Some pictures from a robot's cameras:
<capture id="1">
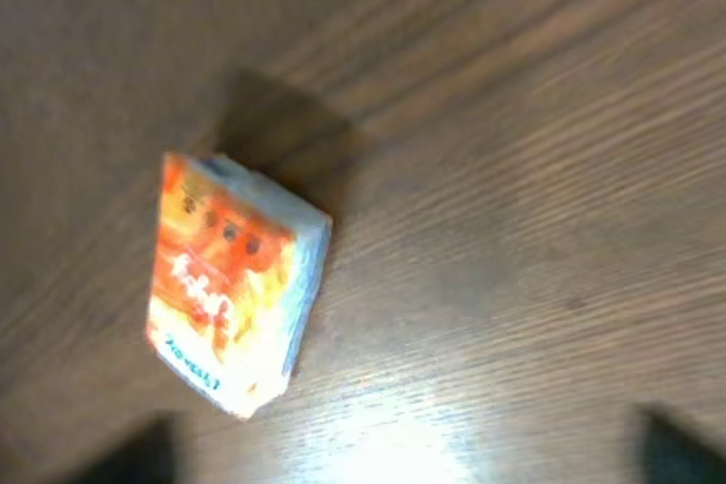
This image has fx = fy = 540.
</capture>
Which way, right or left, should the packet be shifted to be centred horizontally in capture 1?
Right.
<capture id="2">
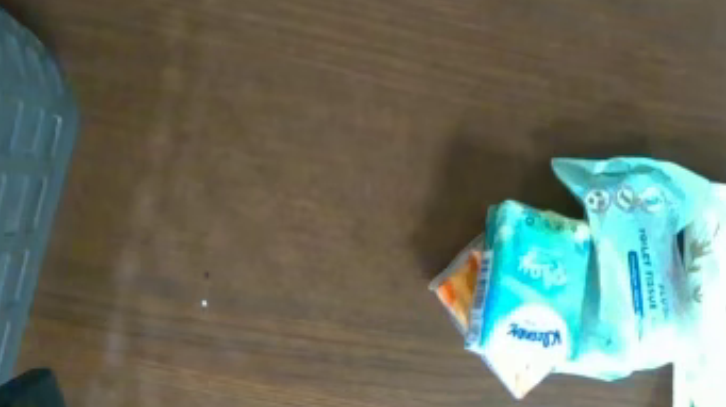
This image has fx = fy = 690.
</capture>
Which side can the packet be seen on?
Right.
